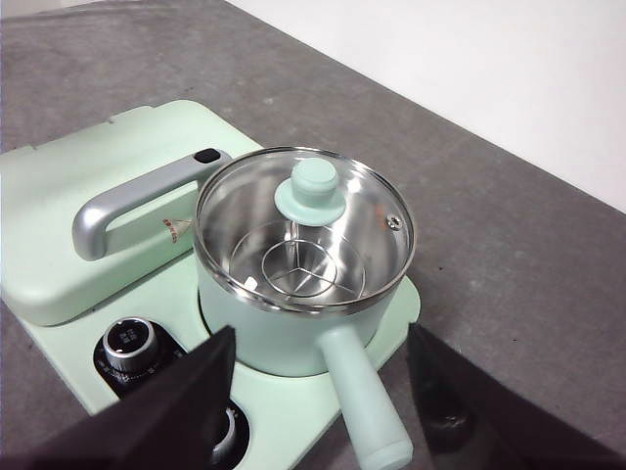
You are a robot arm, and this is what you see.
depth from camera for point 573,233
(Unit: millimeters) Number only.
579
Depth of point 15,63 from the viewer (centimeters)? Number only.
64.8
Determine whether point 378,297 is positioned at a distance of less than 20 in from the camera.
Yes
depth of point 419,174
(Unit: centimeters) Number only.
61.9
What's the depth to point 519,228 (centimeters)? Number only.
57.1
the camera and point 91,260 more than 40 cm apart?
No
